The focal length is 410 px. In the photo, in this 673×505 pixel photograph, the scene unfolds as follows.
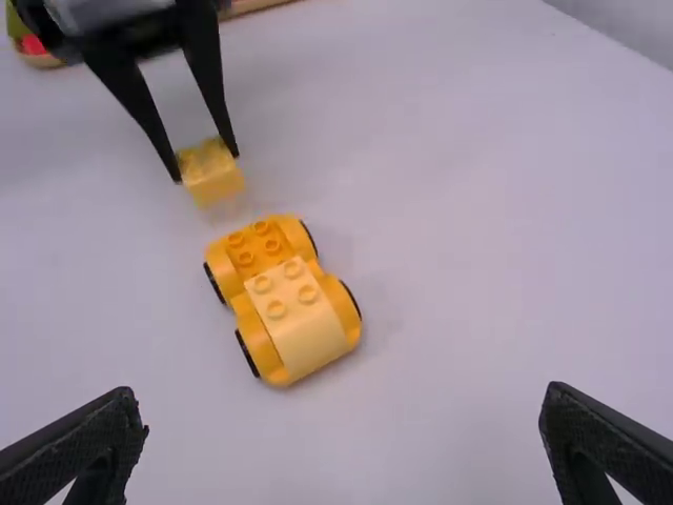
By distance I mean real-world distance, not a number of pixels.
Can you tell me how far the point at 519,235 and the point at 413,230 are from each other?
0.216 feet

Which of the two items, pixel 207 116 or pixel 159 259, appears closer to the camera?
pixel 159 259

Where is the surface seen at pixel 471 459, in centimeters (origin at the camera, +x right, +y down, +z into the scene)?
(6.1, 9.2, 18.6)

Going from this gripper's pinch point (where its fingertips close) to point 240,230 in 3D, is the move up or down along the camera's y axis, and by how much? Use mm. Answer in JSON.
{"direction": "up", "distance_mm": 50}

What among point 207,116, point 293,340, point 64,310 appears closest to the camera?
point 293,340

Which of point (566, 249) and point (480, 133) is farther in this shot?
point (480, 133)

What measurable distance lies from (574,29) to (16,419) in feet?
1.72

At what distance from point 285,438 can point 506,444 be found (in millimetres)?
103

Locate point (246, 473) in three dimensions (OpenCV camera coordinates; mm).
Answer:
(-42, 99, 187)

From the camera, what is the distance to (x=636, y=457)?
0.07 meters

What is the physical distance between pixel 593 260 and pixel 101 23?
0.29m

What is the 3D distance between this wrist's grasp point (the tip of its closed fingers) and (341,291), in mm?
110

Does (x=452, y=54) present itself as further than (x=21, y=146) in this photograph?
Yes

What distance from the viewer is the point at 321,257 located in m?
0.25

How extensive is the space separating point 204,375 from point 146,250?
0.10 m

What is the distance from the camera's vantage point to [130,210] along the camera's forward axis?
0.28 meters

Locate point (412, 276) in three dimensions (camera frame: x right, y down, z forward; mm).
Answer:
(44, 11, 243)

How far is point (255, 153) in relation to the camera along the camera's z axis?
1.018ft

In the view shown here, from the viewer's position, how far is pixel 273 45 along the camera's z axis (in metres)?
0.40

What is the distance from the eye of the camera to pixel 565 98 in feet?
1.09

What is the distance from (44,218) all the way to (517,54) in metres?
0.41

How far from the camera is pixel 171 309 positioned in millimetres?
238

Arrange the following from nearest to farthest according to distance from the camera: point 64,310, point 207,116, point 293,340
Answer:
1. point 293,340
2. point 64,310
3. point 207,116

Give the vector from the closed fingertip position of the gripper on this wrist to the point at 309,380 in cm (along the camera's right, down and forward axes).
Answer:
(-1.5, 2.8, 11.6)

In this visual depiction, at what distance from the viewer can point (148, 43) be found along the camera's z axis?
21.7 cm

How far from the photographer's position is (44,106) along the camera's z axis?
0.36 meters

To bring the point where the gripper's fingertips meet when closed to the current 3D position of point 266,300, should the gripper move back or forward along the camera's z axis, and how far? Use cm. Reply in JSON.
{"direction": "forward", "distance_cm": 9.9}
